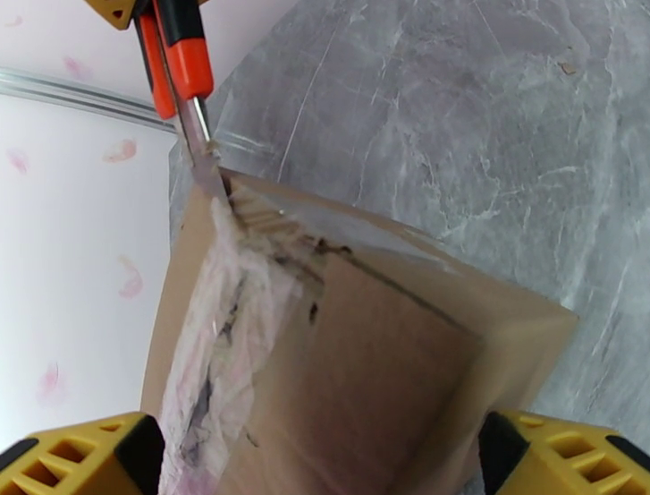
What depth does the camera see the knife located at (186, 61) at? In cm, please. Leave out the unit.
10.4

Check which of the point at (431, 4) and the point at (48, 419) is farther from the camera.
point at (48, 419)

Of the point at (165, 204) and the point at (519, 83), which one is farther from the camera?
point at (165, 204)

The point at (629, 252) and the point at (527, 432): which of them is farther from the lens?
point at (629, 252)

